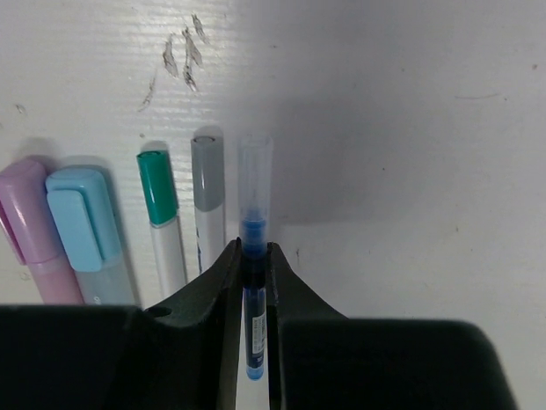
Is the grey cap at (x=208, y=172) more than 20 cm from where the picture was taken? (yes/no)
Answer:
No.
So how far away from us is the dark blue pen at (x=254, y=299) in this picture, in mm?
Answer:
142 mm.
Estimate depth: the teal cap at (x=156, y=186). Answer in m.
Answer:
0.148 m.
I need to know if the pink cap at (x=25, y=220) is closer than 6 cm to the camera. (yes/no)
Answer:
No.
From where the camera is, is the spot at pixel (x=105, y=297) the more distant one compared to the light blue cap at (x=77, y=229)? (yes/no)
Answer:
Yes.
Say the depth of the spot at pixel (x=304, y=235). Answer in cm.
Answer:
17.1 cm.
